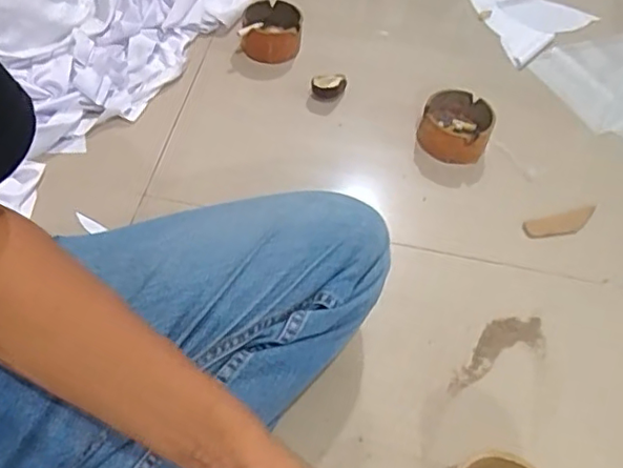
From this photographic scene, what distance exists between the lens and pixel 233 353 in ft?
1.579

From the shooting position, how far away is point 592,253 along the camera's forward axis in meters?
0.716

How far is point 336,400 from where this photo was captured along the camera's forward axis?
0.583 meters

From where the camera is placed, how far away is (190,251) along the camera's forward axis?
0.496m

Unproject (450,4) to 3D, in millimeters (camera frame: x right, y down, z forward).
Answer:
(336, -559, 1533)

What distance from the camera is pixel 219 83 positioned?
2.807 feet

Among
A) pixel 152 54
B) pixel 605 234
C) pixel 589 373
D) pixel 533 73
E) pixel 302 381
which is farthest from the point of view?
pixel 533 73

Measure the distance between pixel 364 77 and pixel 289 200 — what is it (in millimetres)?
1413

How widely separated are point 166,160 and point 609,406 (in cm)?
51.9

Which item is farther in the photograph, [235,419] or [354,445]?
[354,445]

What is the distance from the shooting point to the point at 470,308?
2.148ft

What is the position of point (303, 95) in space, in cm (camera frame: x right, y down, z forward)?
(-1.2, -18.4, 82.5)

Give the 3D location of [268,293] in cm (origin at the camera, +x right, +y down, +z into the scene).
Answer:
(-3.4, 4.7, 49.6)

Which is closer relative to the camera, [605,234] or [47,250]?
[47,250]

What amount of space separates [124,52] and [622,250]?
25.54 inches

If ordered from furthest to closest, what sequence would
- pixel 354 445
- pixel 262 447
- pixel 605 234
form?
1. pixel 605 234
2. pixel 354 445
3. pixel 262 447

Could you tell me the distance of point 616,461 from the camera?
1.911ft

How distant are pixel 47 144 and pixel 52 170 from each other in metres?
0.039

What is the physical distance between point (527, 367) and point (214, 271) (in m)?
0.326

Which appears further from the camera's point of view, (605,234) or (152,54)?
(152,54)

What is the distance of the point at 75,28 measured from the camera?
0.778 meters

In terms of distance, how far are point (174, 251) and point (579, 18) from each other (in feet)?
2.629

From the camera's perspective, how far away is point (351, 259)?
0.527m
